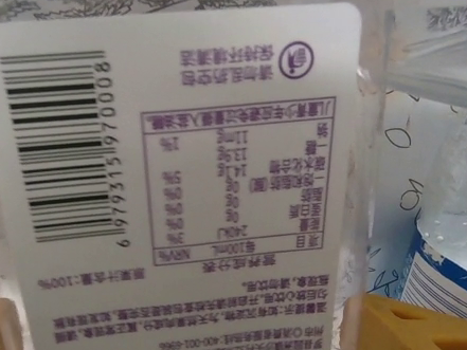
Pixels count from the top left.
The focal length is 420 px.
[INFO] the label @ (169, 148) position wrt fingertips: left 0.1 in; up 1.9 in; back 0.6 in
